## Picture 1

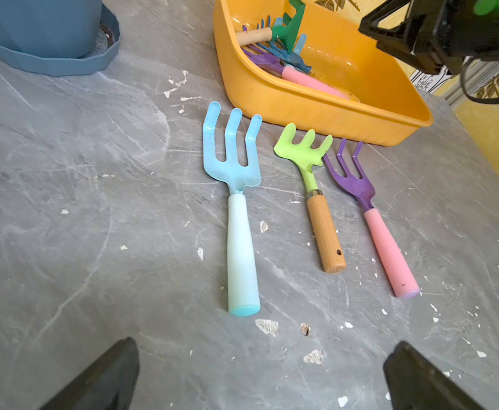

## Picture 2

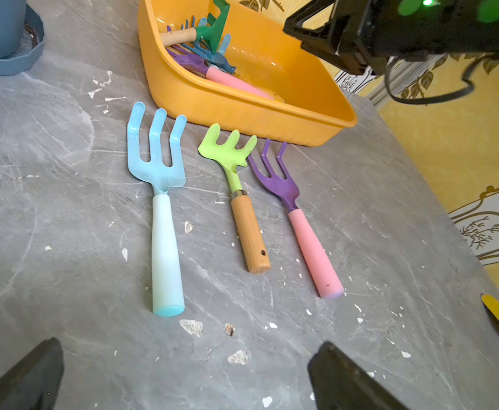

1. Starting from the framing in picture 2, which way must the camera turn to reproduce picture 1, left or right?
left
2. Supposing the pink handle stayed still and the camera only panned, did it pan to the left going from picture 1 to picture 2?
no
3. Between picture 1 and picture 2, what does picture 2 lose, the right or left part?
left
